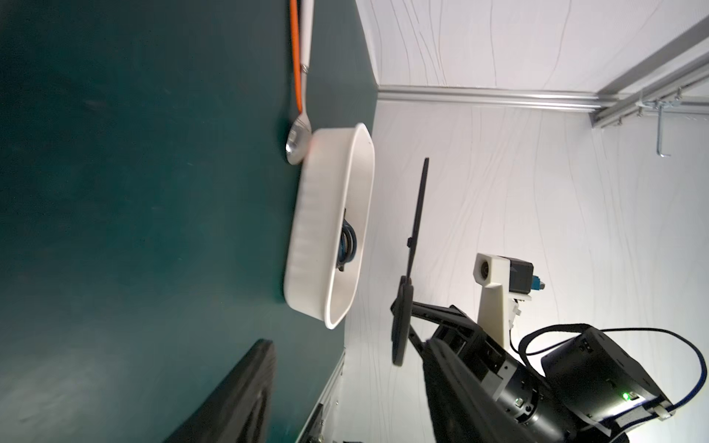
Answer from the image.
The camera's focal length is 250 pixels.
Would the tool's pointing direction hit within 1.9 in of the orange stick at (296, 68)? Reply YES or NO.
NO
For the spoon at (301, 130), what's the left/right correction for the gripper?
Approximately 2.1 in left.
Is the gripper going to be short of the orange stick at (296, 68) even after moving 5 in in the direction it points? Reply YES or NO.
YES
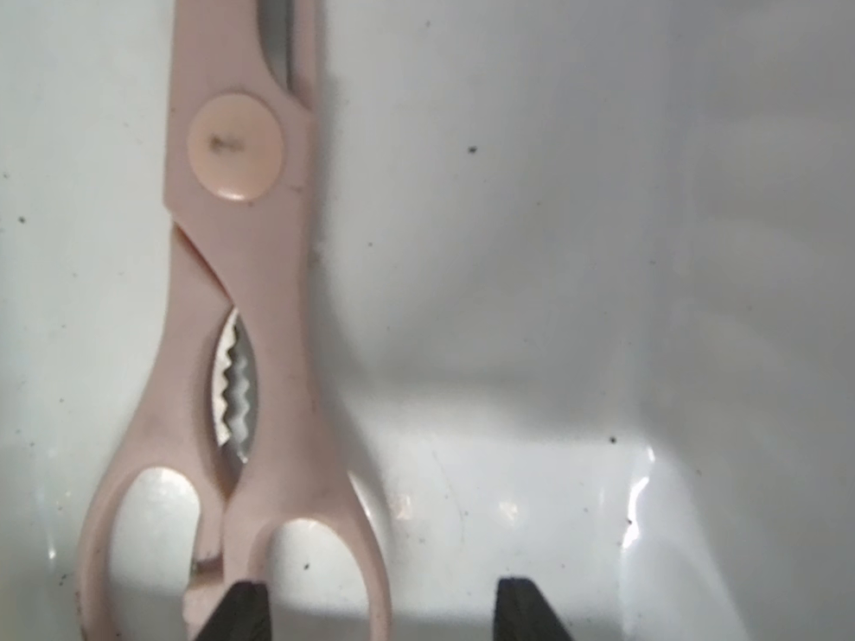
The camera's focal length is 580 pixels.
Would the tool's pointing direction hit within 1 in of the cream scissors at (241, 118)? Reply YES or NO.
NO
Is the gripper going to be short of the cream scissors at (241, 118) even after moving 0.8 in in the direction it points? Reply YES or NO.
YES
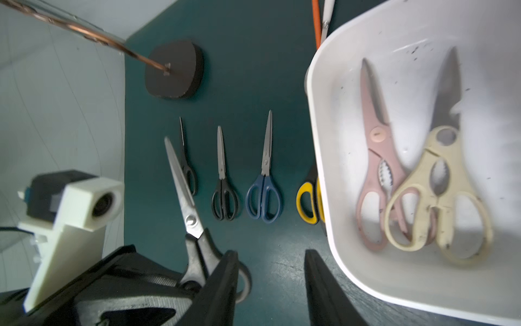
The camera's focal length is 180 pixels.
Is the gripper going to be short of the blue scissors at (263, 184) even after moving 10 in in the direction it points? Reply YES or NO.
NO
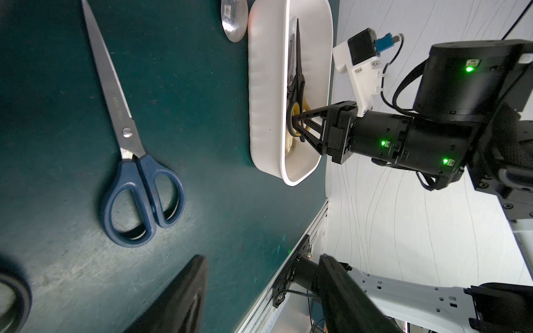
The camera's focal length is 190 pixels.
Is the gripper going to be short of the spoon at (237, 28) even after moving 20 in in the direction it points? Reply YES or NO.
NO
